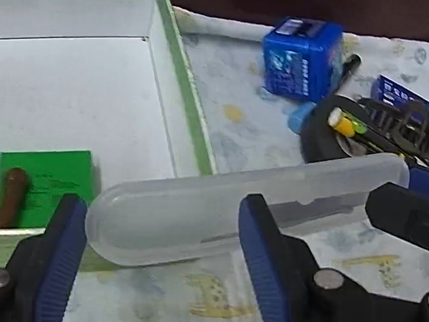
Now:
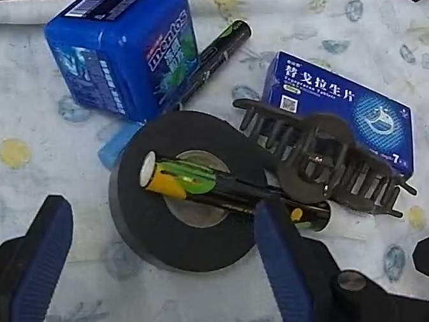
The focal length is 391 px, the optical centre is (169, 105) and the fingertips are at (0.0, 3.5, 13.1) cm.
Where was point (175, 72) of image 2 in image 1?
[335, 74]
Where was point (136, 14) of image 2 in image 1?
[324, 36]
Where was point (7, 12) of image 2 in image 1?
[221, 26]
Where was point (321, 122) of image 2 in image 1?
[412, 110]
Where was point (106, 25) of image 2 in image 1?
[309, 40]
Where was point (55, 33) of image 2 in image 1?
[272, 42]
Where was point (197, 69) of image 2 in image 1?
[341, 76]
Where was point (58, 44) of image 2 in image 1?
[273, 48]
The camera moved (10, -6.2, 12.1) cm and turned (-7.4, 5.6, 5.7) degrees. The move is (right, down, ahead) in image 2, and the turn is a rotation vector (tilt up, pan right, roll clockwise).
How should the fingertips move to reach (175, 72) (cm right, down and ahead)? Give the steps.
In image 1: (335, 74)
Lens distortion: too large to triangulate
Depth ≈ 19.2 cm
Right of the camera = (x - centre x) * depth / focal length = (175 - 169) * 19.2 / 391 = 0.3 cm
Down from the camera = (y - centre y) * depth / focal length = (72 - 105) * 19.2 / 391 = -1.6 cm
Offset = (right, down, depth) - fingertips = (0.3, -1.6, 19.2) - (0.0, 3.5, 13.1) = (0.3, -5.1, 6.1) cm
If I closed now, would that point be between the fingertips? no
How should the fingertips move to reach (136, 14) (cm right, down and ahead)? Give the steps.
In image 1: (324, 36)
Lens distortion: too large to triangulate
Depth ≈ 16.9 cm
Right of the camera = (x - centre x) * depth / focal length = (136 - 169) * 16.9 / 391 = -1.4 cm
Down from the camera = (y - centre y) * depth / focal length = (14 - 105) * 16.9 / 391 = -3.9 cm
Offset = (right, down, depth) - fingertips = (-1.4, -3.9, 16.9) - (0.0, 3.5, 13.1) = (-1.4, -7.4, 3.8) cm
If I closed now, would that point be between the fingertips? no
